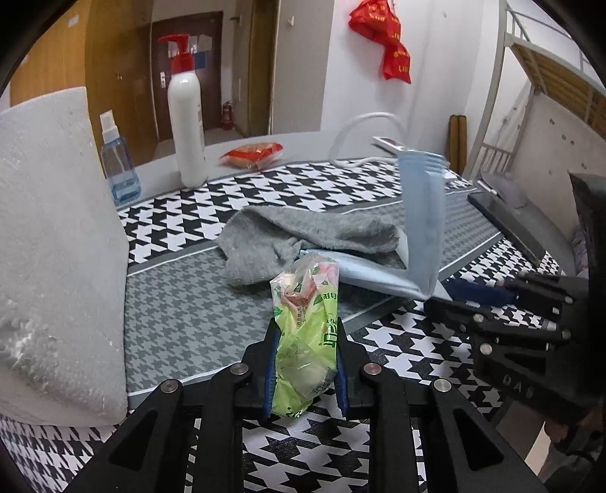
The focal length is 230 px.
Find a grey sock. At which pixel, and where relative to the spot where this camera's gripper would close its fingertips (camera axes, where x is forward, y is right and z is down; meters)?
(303, 239), offset (0.049, -0.001, -0.053)

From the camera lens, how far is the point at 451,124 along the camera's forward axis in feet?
5.046

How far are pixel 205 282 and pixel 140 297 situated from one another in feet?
0.188

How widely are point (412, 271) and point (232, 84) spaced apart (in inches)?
147.80

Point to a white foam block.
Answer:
(57, 247)

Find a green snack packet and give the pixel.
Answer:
(305, 334)

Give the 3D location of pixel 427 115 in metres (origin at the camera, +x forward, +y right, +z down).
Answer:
(1.412, 0.992, -1.193)

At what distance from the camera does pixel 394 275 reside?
0.464ft

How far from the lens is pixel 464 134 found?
5.199 feet

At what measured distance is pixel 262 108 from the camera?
2.218 metres

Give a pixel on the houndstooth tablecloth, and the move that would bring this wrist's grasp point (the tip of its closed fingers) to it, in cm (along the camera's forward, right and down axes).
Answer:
(182, 315), offset (1.3, -8.5, 0.1)

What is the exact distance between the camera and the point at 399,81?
3.645 ft

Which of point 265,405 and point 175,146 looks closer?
point 265,405

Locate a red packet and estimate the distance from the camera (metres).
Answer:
[254, 154], 0.287 metres

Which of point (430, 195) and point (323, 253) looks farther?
point (323, 253)

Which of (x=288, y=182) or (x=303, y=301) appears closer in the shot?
(x=303, y=301)

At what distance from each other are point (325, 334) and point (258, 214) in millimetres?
117

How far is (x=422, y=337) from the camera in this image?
14.4 centimetres

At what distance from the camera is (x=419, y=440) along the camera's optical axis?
90mm

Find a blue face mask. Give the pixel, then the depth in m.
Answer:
(422, 224), 0.120 m

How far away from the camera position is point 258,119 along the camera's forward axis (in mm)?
2306

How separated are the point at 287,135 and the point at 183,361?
1.445 feet

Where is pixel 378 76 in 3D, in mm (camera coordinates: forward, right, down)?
(1048, 457, -1162)
